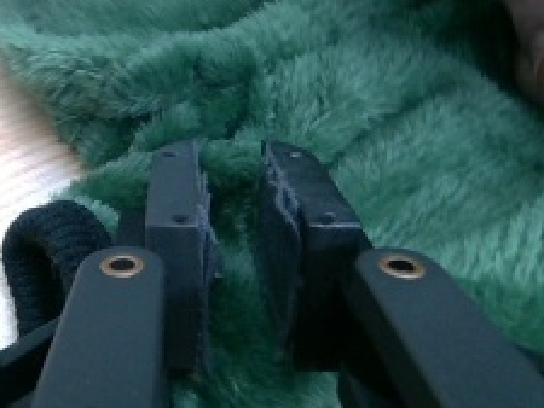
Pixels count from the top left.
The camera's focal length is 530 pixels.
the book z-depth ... Not found.
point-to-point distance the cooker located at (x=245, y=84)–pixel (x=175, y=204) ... Can't see any cooker.
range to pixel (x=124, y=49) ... 9.8 cm.
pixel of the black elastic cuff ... (x=44, y=252)
